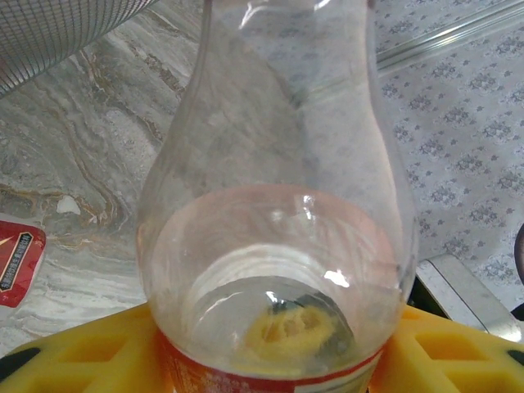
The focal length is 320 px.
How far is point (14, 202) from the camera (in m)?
0.26
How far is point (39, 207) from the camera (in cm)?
27.8
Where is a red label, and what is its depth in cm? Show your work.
Pixel: (22, 241)
Endpoints: (22, 224), (22, 299)
Size in the image = 299 - 224 = 75 px
True size ≈ 4.7 cm
Distance from the camera = focal length * true size / size in the image = 320 * 4.7 / 75 = 20.1 cm
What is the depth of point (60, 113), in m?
0.31
